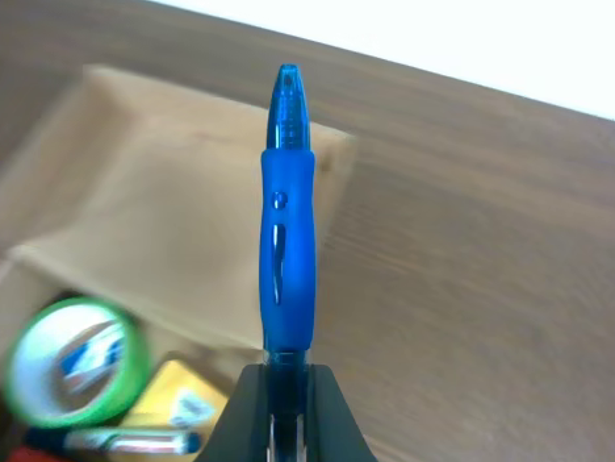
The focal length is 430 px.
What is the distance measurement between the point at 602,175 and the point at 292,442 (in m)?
0.465

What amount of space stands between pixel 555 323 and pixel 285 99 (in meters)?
0.365

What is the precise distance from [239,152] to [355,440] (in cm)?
26.6

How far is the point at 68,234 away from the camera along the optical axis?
28.2 centimetres

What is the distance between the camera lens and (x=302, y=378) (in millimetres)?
84

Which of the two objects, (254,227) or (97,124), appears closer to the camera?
(254,227)

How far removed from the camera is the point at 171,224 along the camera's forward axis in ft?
0.937

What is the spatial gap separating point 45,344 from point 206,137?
0.662 ft

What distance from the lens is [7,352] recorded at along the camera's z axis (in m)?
0.297

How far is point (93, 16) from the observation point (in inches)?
20.83

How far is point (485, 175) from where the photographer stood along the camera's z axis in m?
0.428

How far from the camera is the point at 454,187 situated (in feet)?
1.383

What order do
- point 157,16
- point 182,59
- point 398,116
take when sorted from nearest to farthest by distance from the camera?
point 398,116 < point 182,59 < point 157,16

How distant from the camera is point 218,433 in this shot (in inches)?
2.49

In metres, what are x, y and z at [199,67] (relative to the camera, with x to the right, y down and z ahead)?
(-0.127, -0.190, 0.490)

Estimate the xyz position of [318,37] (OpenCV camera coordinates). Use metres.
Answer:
(0.013, -0.232, 0.510)

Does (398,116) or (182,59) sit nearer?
(398,116)

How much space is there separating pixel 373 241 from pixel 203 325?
0.627ft

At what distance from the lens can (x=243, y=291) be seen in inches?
10.48

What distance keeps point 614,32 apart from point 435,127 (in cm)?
17.3

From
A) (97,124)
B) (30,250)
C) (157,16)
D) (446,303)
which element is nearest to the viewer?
(30,250)

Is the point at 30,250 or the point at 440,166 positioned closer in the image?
the point at 30,250

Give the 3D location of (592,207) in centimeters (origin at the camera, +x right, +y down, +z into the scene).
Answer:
(27.0, -2.3, 41.3)
